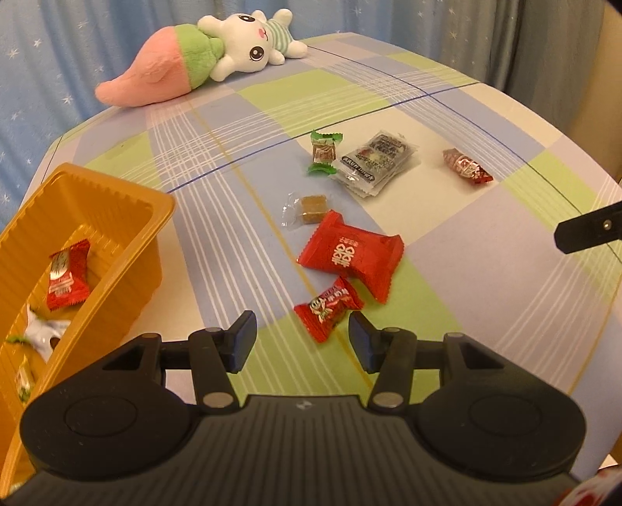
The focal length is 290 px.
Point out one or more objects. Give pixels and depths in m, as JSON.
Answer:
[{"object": "small red candy", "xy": [327, 308], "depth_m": 0.168}]

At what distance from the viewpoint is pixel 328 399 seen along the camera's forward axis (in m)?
0.061

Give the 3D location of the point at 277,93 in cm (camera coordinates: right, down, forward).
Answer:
(-3.7, -21.7, 37.3)

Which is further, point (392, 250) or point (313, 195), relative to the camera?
point (313, 195)

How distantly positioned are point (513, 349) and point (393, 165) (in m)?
0.176

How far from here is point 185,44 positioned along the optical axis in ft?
1.114

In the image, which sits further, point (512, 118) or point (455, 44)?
point (455, 44)

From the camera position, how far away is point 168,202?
16.4 cm

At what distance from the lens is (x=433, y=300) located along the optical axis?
0.179 m

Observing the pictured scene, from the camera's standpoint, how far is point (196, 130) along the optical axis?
33.5 centimetres

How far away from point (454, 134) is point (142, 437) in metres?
0.366

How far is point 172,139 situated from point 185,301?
0.784 feet

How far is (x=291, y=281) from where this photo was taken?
198mm

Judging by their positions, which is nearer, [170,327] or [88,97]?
[170,327]

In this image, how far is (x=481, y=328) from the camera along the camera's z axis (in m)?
0.162

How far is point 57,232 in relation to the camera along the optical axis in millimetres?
230

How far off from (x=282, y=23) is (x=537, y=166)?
494mm

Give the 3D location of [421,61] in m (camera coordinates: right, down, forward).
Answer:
(0.225, -0.353, 0.440)
